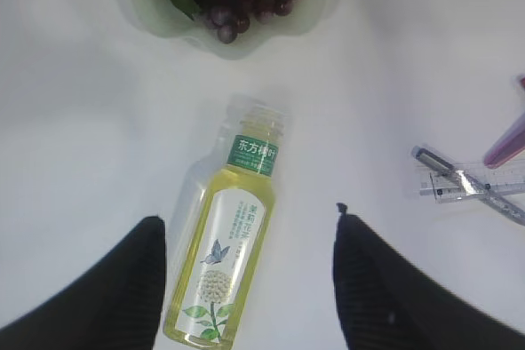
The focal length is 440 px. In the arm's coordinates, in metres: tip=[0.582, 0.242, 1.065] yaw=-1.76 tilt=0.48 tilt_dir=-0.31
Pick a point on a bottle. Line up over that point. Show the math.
Bottle: at (224, 271)
Spot straight below the gripper: (228, 203)
Offset right in the picture ~ -0.003 m
Offset up in the picture ~ -0.054 m
Picture right, in the arm's axes = (cos(yaw), sin(yaw)) = (cos(-1.76), sin(-1.76)) = (-0.188, -0.982)
Picture up, in the arm's axes = (-sin(yaw), cos(yaw)) = (0.982, -0.188)
Move = offset right * picture right + offset up * picture up = -0.003 * (-0.188, -0.982) + (-0.054) * (0.982, -0.188) = (-0.052, 0.013) m
Target = tip + move = (0.582, 0.242) + (-0.052, 0.013) = (0.530, 0.255) m
Length of the move = sqrt((-0.052)**2 + 0.013**2) = 0.054 m
Lined up before the move (within 0.02 m)? 0.054 >= 0.02, so no
